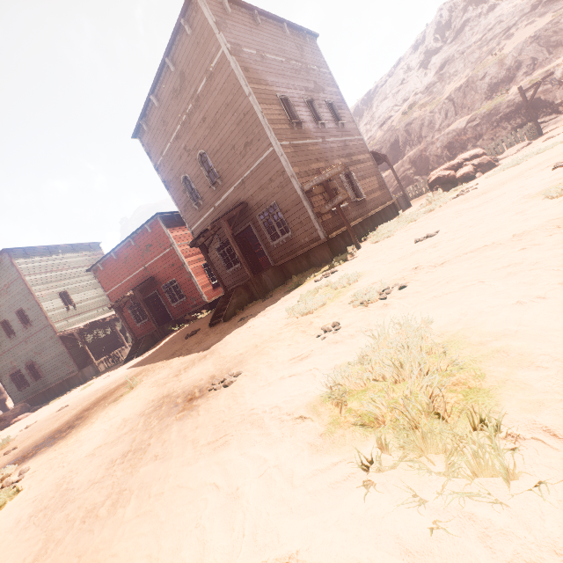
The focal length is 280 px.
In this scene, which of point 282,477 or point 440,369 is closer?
point 282,477

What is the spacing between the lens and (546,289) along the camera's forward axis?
7.39 feet

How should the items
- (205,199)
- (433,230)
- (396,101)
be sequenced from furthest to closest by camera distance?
1. (396,101)
2. (205,199)
3. (433,230)

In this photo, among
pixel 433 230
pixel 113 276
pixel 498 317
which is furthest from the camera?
pixel 113 276

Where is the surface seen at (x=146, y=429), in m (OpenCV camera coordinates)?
(-1.91, 2.09, 3.98)

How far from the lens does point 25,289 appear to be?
811 inches

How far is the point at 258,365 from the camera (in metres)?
4.12

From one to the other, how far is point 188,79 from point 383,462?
14968mm

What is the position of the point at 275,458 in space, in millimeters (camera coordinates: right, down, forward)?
(-41, 1262, 2004)

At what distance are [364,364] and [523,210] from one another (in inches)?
176

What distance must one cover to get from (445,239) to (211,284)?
15374 mm

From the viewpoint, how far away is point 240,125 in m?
11.3

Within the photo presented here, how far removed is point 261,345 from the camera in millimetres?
5086

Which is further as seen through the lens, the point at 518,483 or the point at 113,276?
the point at 113,276

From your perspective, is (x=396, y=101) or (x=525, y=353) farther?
(x=396, y=101)

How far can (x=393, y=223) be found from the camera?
12.2 meters

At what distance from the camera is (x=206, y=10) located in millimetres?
10281

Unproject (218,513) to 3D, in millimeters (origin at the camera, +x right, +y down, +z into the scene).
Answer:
(-403, 1486, 1805)

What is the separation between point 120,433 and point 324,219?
941cm

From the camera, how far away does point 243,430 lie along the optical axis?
2.58 metres

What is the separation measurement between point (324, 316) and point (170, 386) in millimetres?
3427

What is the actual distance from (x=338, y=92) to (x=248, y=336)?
1561cm

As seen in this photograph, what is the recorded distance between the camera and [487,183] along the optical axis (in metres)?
9.44
